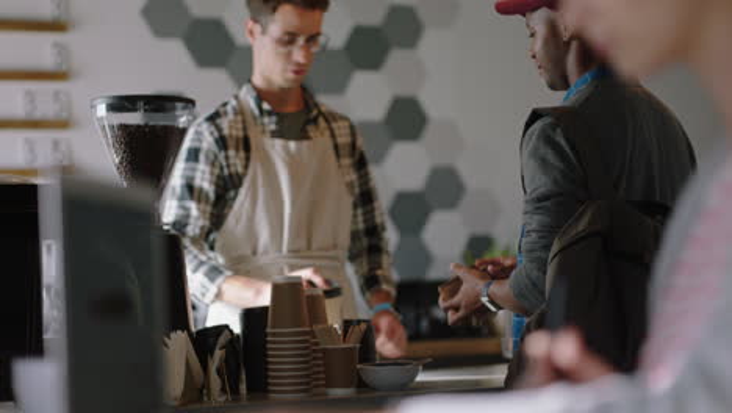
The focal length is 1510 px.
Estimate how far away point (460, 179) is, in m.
5.471
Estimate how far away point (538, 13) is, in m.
2.680
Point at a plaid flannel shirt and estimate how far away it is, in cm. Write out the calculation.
Pixel: (226, 177)
Edge pixels: (169, 177), (380, 207)
Span in pixels = sqrt((380 - 169)^2 + (207 - 177)^2) = 213 px
Actual span: about 57.9 cm
Depth = focal length * actual span / span in pixels = 1510 * 57.9 / 213 = 410.5 cm
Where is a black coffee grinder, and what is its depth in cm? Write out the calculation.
Pixel: (150, 165)
Edge pixels: (135, 96), (188, 330)
Span in pixels = sqrt((188 - 135)^2 + (330 - 96)^2) = 240 px
Actual span: about 46.7 cm
Depth = focal length * actual span / span in pixels = 1510 * 46.7 / 240 = 293.8 cm
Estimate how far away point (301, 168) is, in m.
4.316
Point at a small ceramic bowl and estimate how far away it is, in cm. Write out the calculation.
Pixel: (390, 374)
Edge pixels: (360, 374), (421, 369)
Span in pixels = sqrt((421 - 360)^2 + (374 - 369)^2) = 61 px
Actual span: about 11.2 cm
Depth = focal length * actual span / span in pixels = 1510 * 11.2 / 61 = 277.2 cm
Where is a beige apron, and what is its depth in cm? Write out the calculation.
Pixel: (287, 216)
Edge pixels: (238, 330), (319, 122)
Span in pixels = sqrt((319 - 238)^2 + (330 - 122)^2) = 223 px
Actual span: about 63.1 cm
Depth = focal length * actual span / span in pixels = 1510 * 63.1 / 223 = 427.3 cm
